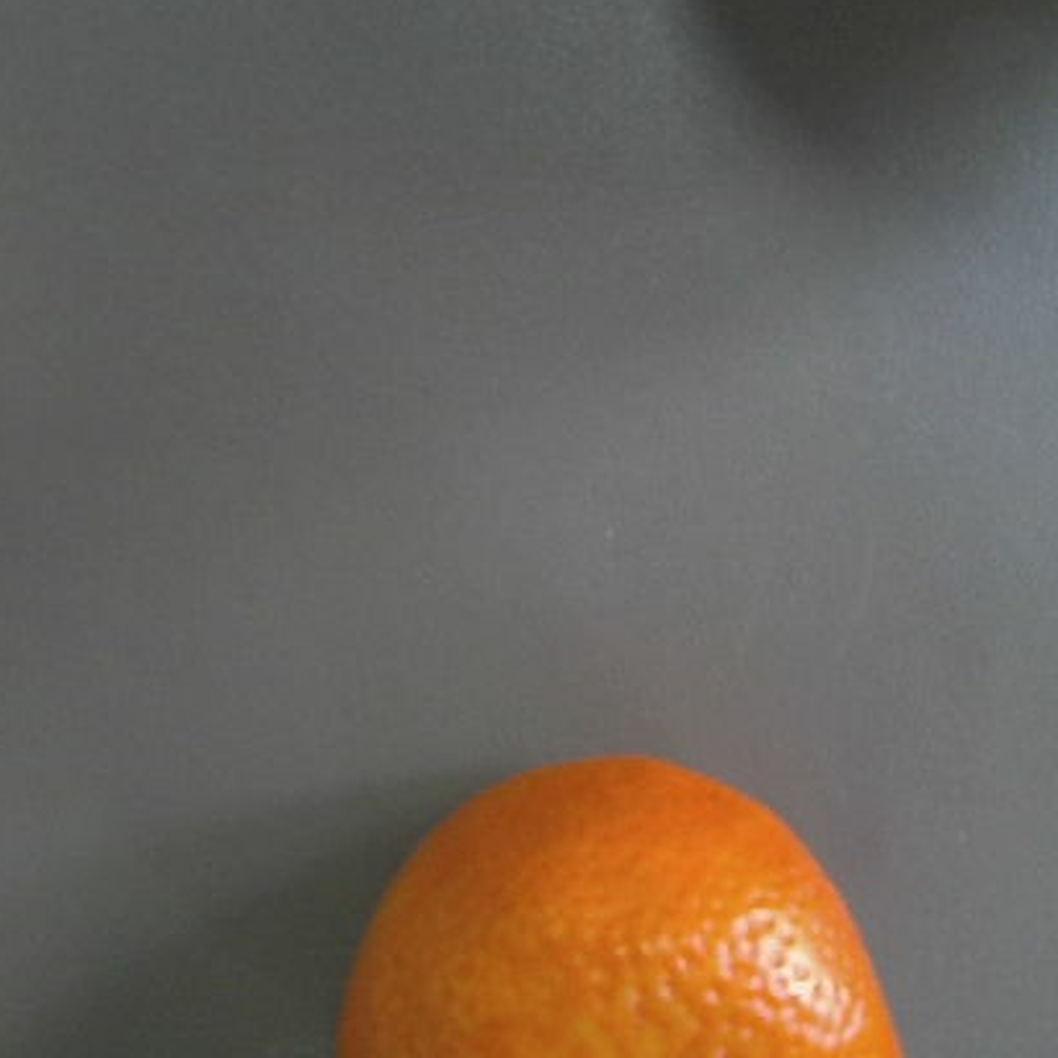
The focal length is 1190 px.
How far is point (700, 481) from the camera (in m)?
0.187
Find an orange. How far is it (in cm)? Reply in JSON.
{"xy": [607, 904], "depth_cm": 13.5}
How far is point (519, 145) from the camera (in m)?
0.188
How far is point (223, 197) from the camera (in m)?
0.185
